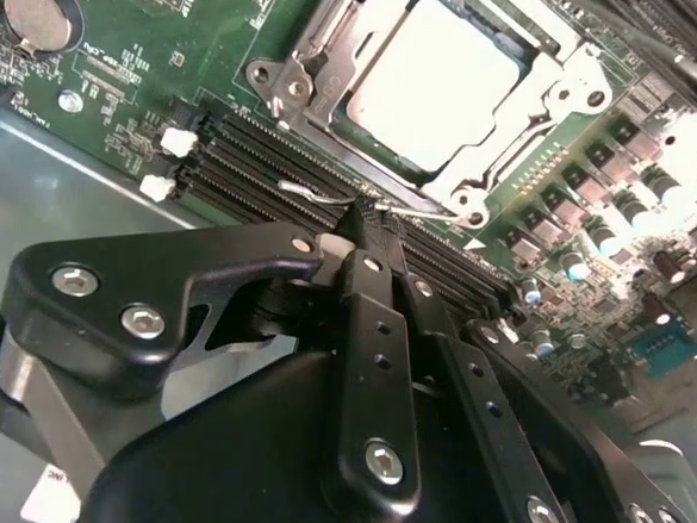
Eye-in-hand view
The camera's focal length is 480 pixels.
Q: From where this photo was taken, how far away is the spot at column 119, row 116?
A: I'd say 0.165 m.
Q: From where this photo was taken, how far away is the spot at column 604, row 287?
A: I'd say 0.199 m.
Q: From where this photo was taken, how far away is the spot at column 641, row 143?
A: I'd say 0.155 m.
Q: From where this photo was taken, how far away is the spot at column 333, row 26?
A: I'd say 0.139 m.
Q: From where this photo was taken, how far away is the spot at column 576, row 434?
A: I'd say 0.093 m.
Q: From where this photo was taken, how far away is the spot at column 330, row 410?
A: I'd say 0.073 m.
